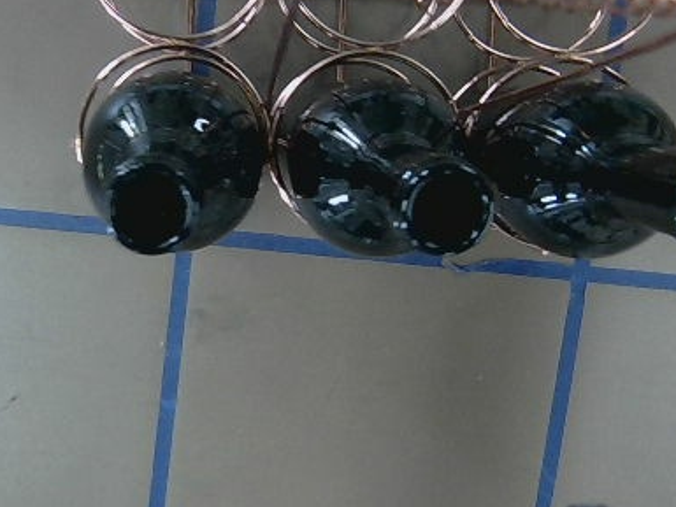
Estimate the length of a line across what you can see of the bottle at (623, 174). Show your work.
True span ≈ 6.2 cm
Edge pixels: (620, 86), (626, 248)
Apparent span = sqrt((626 - 620)^2 + (248 - 86)^2) = 162 px
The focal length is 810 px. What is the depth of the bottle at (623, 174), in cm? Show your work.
Distance = focal length * true span / apparent span = 810 * 6.2 / 162 = 31.0 cm
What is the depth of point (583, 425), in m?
0.498
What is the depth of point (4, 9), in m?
0.459
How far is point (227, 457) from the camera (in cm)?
49.5
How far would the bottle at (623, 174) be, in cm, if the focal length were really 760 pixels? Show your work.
Distance = focal length * true span / apparent span = 760 * 6.2 / 162 = 29.1 cm
